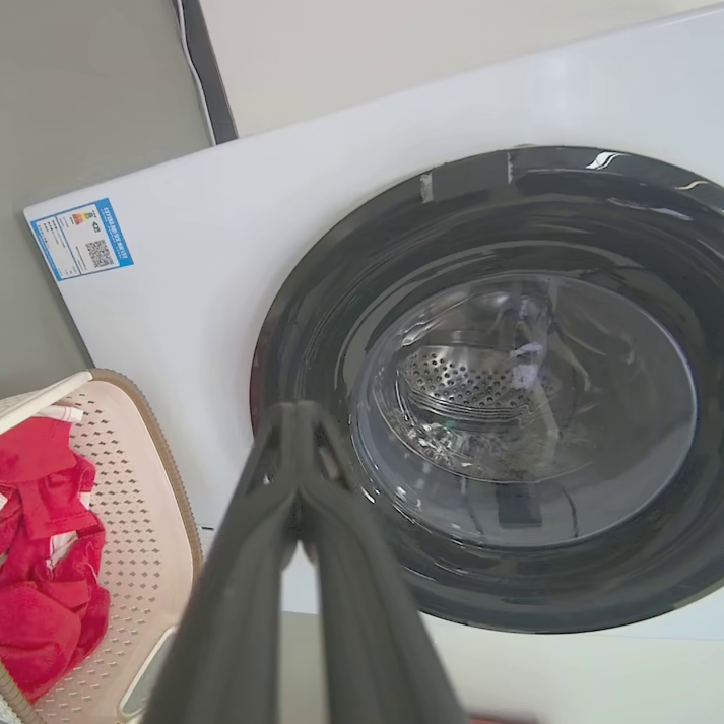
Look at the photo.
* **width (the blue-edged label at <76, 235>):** 0.062 m
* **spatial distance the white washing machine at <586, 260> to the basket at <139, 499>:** 0.468 m
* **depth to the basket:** 0.516 m
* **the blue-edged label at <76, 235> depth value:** 0.486 m
